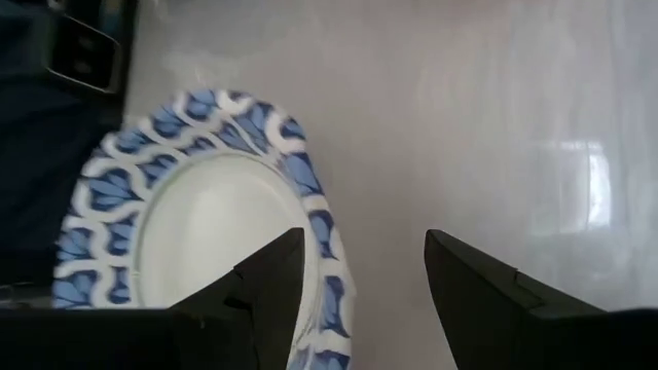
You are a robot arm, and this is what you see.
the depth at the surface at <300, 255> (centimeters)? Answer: 9.1 cm
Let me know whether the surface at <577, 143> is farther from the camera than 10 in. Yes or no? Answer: no
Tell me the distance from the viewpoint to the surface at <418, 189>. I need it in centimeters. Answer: 17.5 cm
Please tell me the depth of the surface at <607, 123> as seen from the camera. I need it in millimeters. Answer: 145 mm
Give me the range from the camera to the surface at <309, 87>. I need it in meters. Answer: 0.213 m
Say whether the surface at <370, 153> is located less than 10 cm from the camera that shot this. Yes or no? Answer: no
